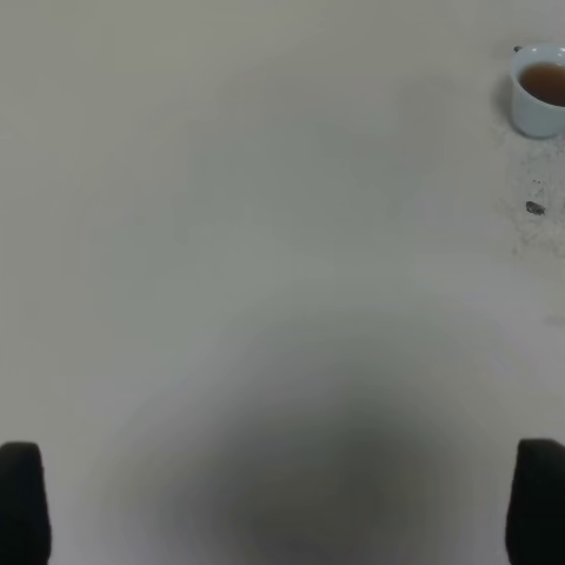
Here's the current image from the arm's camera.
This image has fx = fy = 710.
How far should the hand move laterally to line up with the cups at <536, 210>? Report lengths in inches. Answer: right 6 in
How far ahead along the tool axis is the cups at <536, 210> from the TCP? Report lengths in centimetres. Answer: 32 cm
